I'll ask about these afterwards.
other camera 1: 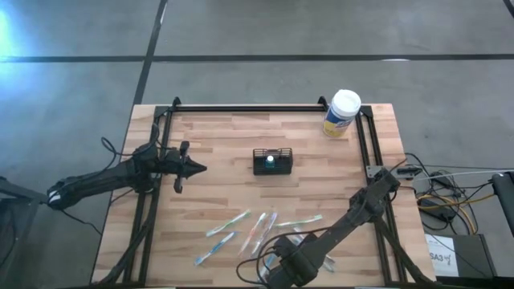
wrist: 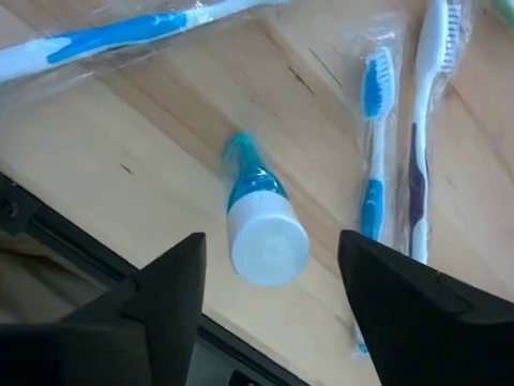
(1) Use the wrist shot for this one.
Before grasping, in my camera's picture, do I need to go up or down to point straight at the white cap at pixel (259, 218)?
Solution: up
